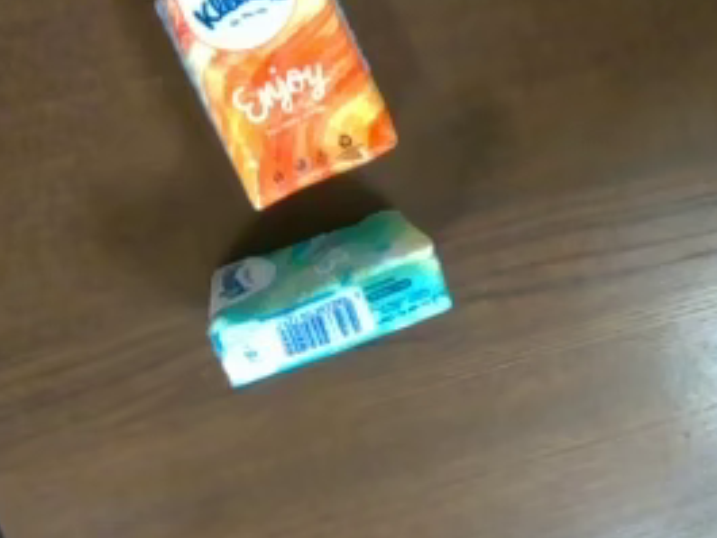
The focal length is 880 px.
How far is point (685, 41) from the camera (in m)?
0.342
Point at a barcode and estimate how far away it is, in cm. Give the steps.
Position in the image: (326, 325)
Endpoints: (283, 338), (357, 313)
Span in pixels = sqrt((357 - 283)**2 + (338 - 313)**2) = 78 px
Physical span ~ 2.4 cm
Distance from the camera = focal length * physical span / span in pixels = 880 * 2.4 / 78 = 27.1 cm
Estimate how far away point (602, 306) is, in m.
0.356
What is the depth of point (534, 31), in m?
0.327
